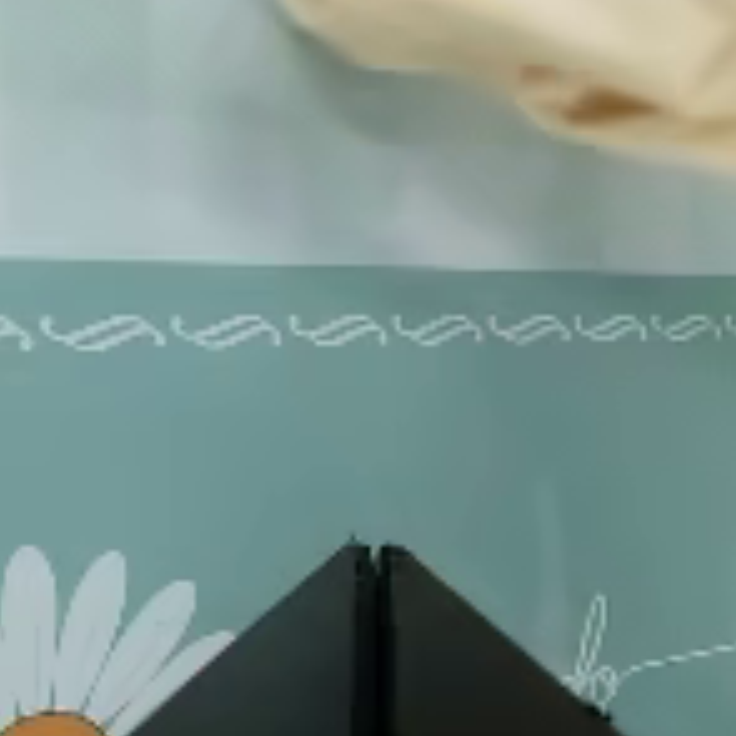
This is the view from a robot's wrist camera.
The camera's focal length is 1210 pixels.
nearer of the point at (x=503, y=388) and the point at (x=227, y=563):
point at (x=227, y=563)
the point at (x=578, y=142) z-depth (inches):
15.6
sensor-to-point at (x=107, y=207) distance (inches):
12.4
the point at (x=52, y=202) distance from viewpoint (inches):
12.1
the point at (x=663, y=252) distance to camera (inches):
16.2
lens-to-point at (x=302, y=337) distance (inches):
13.4
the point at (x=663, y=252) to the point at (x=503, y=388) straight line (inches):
3.3
